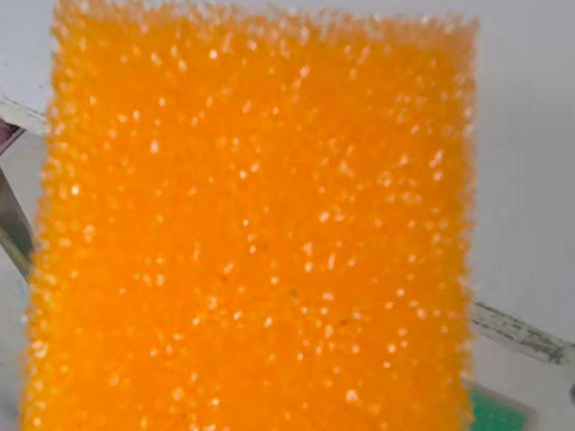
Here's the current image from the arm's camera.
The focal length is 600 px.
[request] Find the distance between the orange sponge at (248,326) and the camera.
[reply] ~8.4 centimetres
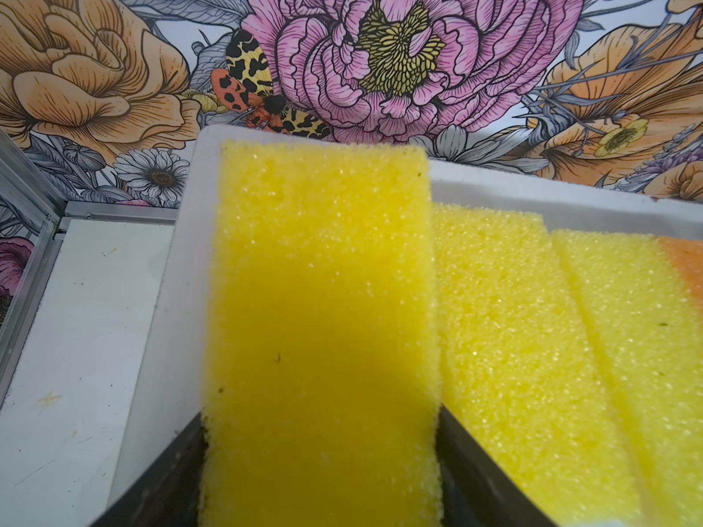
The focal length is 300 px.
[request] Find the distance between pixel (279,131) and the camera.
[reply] ~38.8 centimetres
